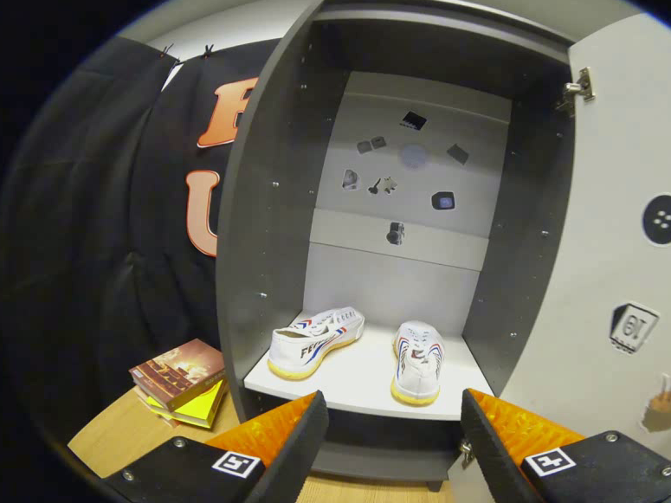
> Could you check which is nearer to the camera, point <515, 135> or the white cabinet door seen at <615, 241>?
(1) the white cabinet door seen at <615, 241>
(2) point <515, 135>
1
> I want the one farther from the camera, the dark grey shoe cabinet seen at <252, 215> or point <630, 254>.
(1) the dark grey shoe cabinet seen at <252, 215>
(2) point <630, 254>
1
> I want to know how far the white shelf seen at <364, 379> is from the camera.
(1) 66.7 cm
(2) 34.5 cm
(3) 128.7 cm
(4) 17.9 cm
2
